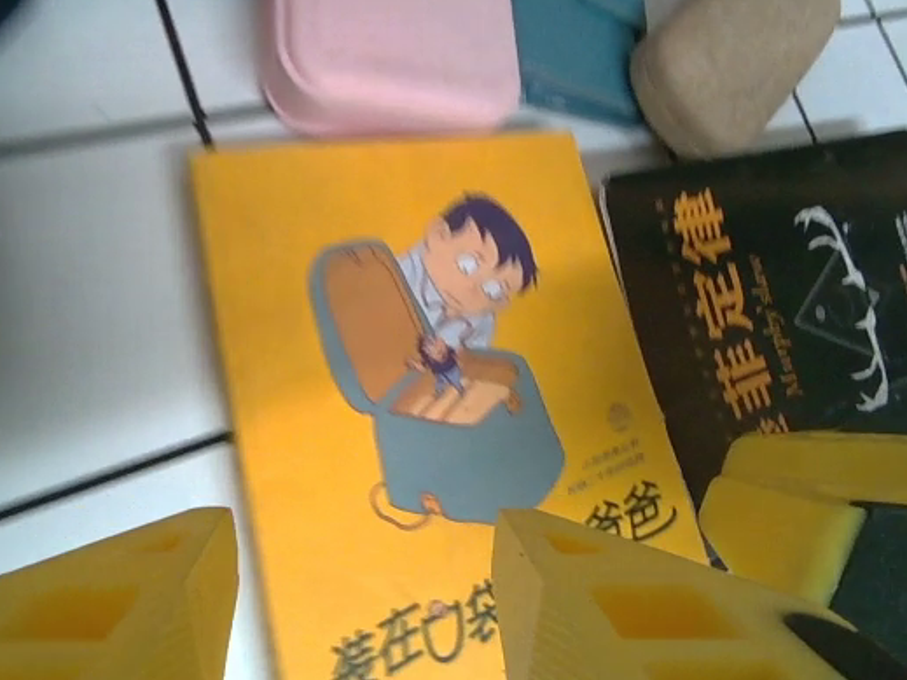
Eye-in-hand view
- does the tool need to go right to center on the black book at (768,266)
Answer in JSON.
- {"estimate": true}
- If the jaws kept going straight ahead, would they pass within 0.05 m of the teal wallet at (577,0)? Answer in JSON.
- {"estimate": false}
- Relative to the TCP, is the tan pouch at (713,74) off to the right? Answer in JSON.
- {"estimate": true}
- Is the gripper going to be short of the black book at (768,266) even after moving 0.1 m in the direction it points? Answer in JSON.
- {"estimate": true}
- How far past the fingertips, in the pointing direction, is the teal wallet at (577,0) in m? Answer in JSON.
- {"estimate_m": 0.241}
